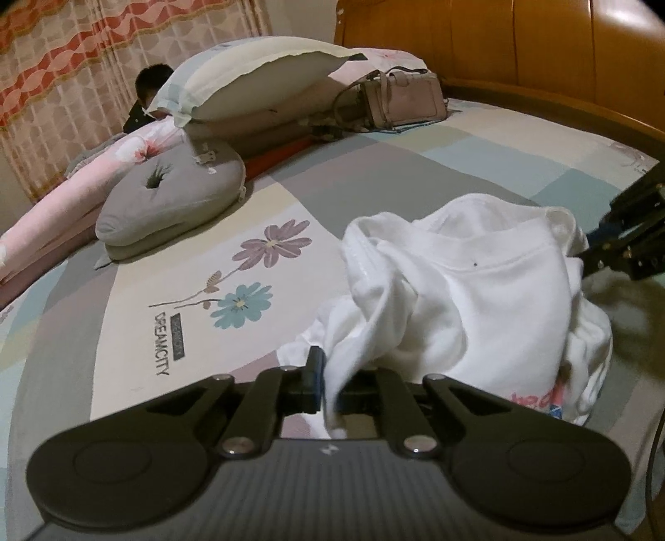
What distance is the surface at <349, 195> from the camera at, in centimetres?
It's about 45.0 cm away.
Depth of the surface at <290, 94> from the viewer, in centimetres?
63.0 cm from the camera.
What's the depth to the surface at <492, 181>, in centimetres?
Roughly 39.8 cm from the viewpoint.
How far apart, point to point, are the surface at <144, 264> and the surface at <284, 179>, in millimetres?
299 mm
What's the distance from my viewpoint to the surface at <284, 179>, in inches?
About 22.2 in from the camera.
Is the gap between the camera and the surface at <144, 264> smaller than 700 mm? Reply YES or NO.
YES.
